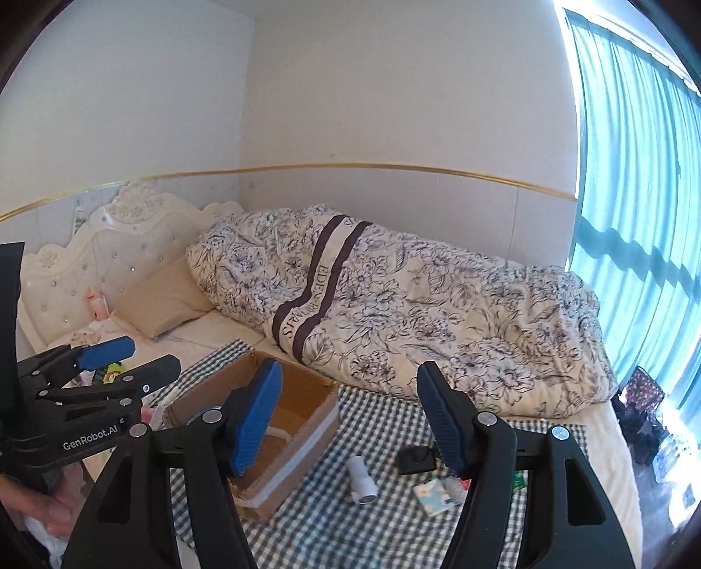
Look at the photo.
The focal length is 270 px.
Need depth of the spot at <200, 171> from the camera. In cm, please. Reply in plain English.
The range from the camera to the spot at <200, 171> is 137.3 centimetres.

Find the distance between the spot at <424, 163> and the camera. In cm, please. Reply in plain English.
Relative to the camera, the spot at <424, 163> sits at a depth of 118.3 centimetres.

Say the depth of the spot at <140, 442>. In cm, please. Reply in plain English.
Judging by eye, the spot at <140, 442> is 6.2 centimetres from the camera.

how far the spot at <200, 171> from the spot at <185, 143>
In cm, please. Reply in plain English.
The spot at <200, 171> and the spot at <185, 143> are 22.0 centimetres apart.

